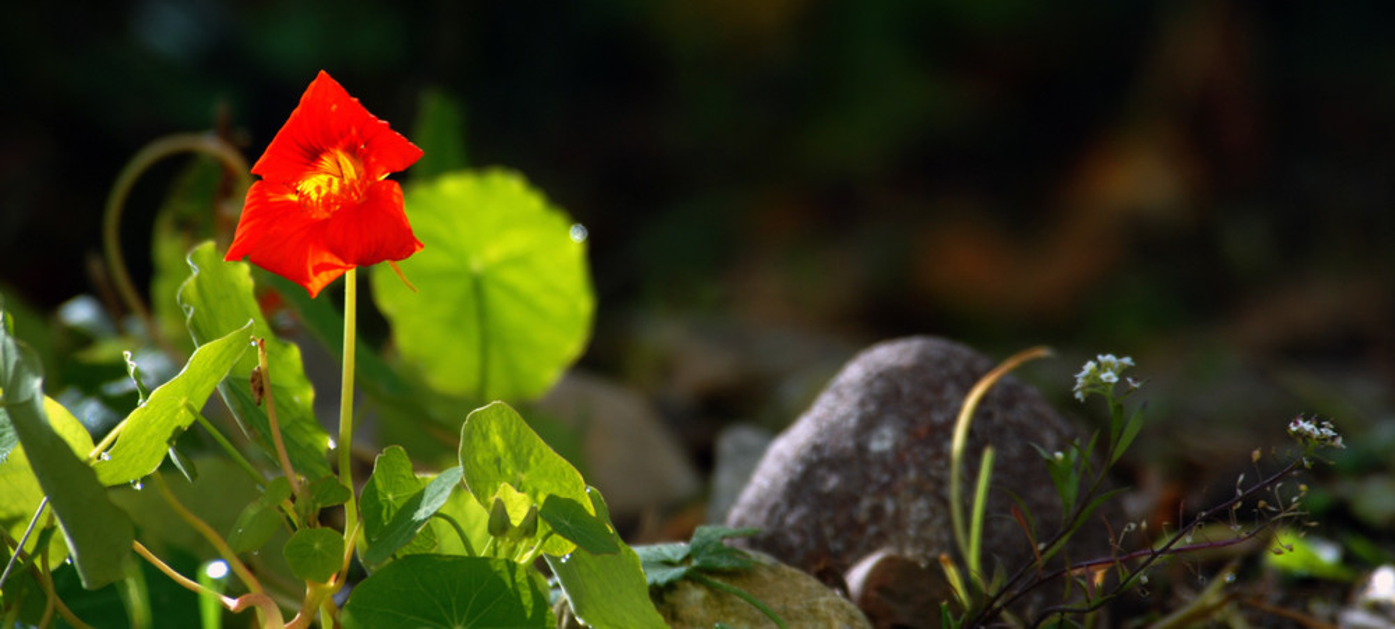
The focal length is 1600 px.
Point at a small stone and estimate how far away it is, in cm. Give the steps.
Position in the image: (901, 465)
Edges: (728, 518), (1058, 417)
Size in pixels = sqrt((1058 - 728)^2 + (518 - 417)^2) = 345 px
Real size: about 10.5 cm
Distance from the camera = focal length * real size / size in pixels = 1600 * 10.5 / 345 = 48.7 cm
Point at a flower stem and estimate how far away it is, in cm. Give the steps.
Position in the image: (349, 405)
Edges: (346, 547), (349, 271)
Size in pixels = sqrt((349 - 346)^2 + (547 - 271)^2) = 276 px
Real size: about 6.3 cm
Distance from the camera = focal length * real size / size in pixels = 1600 * 6.3 / 276 = 36.5 cm
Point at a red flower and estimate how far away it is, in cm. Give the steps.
Position in the image: (325, 191)
Edges: (292, 281), (362, 105)
Size in pixels = sqrt((362 - 292)^2 + (281 - 105)^2) = 189 px
Real size: about 4.1 cm
Distance from the camera = focal length * real size / size in pixels = 1600 * 4.1 / 189 = 34.7 cm
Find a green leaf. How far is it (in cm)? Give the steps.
Position in the image: (290, 385)
Edges: (193, 251), (318, 477)
Size in pixels = sqrt((318 - 193)^2 + (477 - 251)^2) = 258 px
Real size: about 6.4 cm
Distance from the camera = focal length * real size / size in pixels = 1600 * 6.4 / 258 = 39.7 cm
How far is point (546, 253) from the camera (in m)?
0.595
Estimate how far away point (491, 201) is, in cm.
59.1
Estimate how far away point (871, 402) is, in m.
0.497
